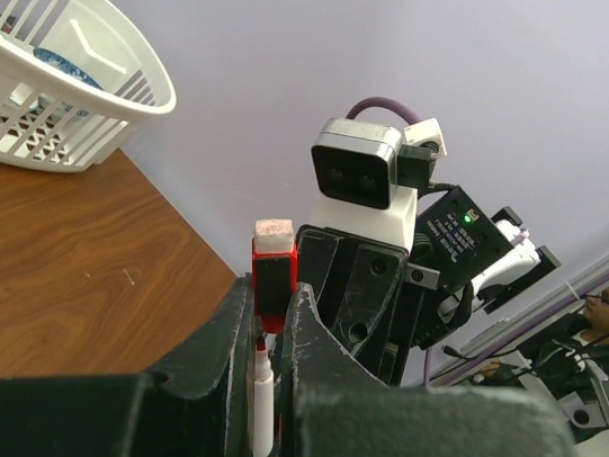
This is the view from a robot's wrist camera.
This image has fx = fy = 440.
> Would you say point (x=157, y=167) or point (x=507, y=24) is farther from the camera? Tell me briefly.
Of the two, point (x=157, y=167) and point (x=507, y=24), the farther is point (x=157, y=167).
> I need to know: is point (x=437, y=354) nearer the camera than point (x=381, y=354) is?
No.
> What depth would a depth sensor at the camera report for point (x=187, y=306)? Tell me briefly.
From where the picture was taken, point (x=187, y=306) is about 0.628 meters away.
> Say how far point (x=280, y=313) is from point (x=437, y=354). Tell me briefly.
The distance from point (x=280, y=313) to point (x=437, y=354) is 0.769 meters.
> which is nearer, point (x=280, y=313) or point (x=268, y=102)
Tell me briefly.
Of point (x=280, y=313) and point (x=268, y=102), the lower depth value goes to point (x=280, y=313).
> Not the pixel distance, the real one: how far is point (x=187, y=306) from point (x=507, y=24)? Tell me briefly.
Straight-line distance, point (x=187, y=306) to point (x=507, y=24): 0.648 meters.
